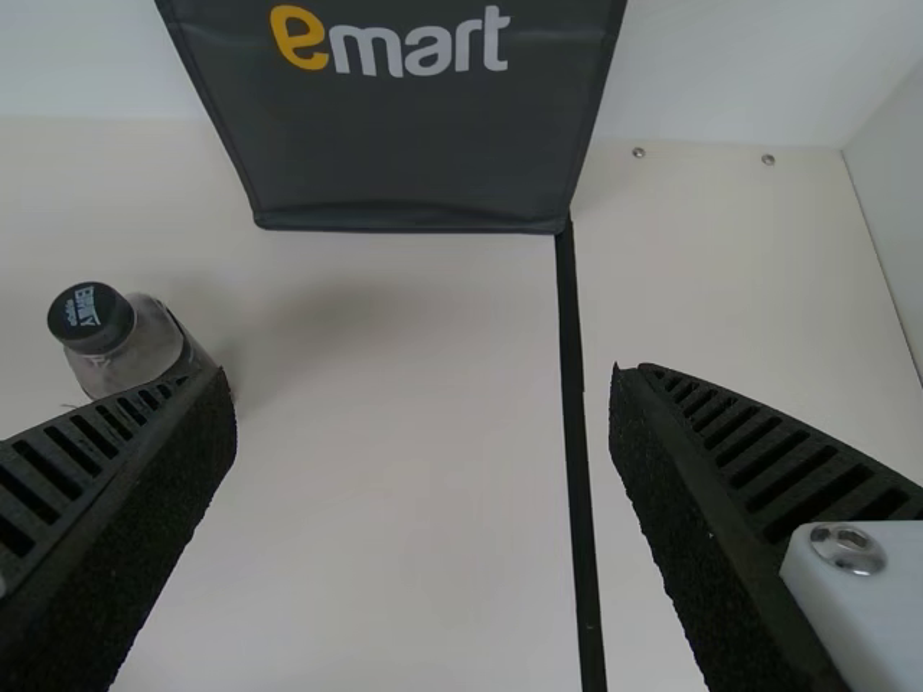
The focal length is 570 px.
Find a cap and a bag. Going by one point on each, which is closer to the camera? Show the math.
Cap: at (91, 317), depth ≈ 31.1 cm
Bag: at (364, 114), depth ≈ 40.7 cm
Comparison: 31.1 < 40.7
Answer: cap
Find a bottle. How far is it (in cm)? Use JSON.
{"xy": [123, 342], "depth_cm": 32.5}
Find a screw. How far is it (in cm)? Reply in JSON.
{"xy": [844, 547], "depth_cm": 6.1}
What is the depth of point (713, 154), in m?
0.603
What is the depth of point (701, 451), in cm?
8.6
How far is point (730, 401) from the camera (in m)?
0.096
